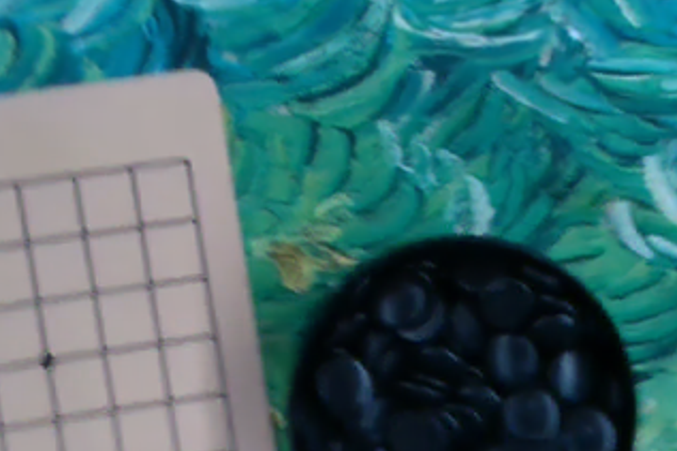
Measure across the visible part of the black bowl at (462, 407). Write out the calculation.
Real size ~ 12.7 cm
Opposite edges: (307, 336), (632, 428)
Apparent size = sqrt((632 - 307)**2 + (428 - 336)**2) = 338 px
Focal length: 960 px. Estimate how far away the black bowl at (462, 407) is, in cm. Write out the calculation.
Depth = focal length * real size / apparent size = 960 * 12.7 / 338 = 36.1 cm
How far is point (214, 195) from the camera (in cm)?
39.3
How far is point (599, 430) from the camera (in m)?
0.365
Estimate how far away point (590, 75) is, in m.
0.399
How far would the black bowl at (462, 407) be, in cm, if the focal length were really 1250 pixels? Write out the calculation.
Depth = focal length * real size / apparent size = 1250 * 12.7 / 338 = 47.0 cm
